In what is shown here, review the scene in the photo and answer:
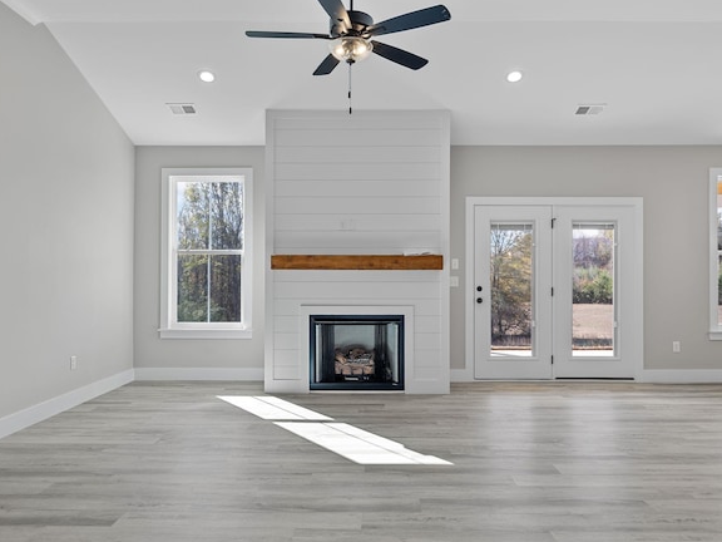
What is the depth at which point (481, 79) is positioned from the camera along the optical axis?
5.30 metres

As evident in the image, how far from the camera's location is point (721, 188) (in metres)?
6.50

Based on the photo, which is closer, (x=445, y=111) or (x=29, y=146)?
(x=29, y=146)

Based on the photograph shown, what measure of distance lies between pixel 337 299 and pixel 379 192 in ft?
3.76

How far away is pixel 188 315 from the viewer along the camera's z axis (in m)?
6.43

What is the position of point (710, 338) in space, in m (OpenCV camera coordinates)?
(3.87, 0.74, 6.34)

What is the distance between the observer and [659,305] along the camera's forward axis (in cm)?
636

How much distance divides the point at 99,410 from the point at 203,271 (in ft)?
6.78

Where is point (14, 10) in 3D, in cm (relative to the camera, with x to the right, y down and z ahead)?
(-254, -191, 412)

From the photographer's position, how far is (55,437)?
3992 millimetres

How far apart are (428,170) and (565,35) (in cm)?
168

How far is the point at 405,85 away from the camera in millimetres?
5359

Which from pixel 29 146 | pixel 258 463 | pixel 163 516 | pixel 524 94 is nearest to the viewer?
pixel 163 516

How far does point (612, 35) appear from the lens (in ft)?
15.7

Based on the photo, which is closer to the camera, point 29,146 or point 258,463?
point 258,463

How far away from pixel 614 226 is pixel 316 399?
3.86m

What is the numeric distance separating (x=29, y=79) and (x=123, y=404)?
2.80m

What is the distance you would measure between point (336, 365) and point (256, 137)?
2.63 m

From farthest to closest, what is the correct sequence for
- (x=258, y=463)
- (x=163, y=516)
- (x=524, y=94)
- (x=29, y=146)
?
(x=524, y=94) → (x=29, y=146) → (x=258, y=463) → (x=163, y=516)

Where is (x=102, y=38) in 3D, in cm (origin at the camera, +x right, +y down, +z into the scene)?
(-218, -196, 475)

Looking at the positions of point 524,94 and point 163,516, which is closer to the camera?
point 163,516

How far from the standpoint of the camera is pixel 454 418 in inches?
181

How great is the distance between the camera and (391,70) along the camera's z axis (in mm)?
5173
